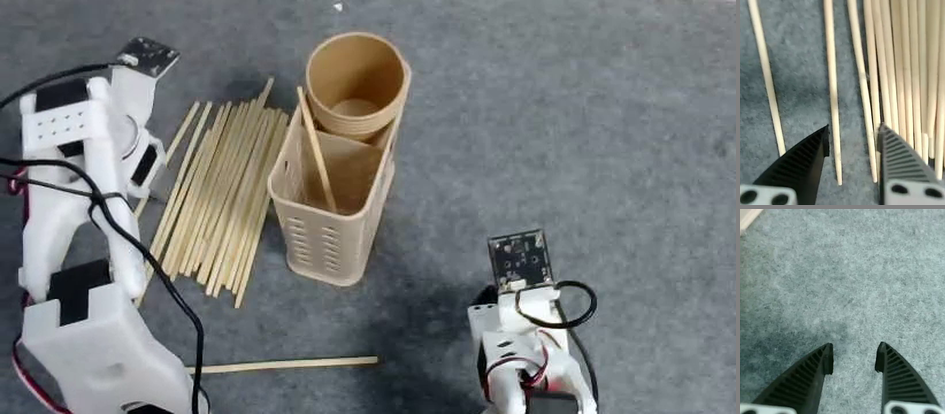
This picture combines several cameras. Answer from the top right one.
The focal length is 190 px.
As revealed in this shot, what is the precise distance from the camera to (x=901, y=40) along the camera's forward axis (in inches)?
5.26

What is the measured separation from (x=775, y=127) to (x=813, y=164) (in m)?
0.083

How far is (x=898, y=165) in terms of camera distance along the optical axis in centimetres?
8.9

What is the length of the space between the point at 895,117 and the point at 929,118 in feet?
0.085

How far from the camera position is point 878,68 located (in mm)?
146

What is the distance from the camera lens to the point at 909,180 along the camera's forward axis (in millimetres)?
80

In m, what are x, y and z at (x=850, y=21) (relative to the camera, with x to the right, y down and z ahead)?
(0.006, -0.056, 0.135)

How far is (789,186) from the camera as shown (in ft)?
0.267

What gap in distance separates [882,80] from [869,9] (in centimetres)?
5.0

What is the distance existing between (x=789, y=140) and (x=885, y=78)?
0.100m

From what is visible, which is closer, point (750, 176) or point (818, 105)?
point (818, 105)

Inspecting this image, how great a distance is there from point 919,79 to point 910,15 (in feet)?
0.145

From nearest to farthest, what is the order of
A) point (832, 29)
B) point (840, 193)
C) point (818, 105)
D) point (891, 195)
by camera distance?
point (891, 195) → point (832, 29) → point (818, 105) → point (840, 193)

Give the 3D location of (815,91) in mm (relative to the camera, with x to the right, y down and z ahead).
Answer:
(-22, -9, 155)

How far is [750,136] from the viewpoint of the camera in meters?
0.177

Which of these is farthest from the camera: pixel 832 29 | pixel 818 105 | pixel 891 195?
pixel 818 105

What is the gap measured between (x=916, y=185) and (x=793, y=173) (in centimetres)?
5.3

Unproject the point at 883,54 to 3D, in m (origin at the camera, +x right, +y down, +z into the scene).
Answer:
(0.029, -0.034, 0.138)

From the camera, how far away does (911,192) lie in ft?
0.236

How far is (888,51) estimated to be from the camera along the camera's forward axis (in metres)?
0.136

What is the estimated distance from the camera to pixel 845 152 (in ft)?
0.559

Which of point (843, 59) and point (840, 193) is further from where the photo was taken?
point (840, 193)

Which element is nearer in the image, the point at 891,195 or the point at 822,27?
the point at 891,195
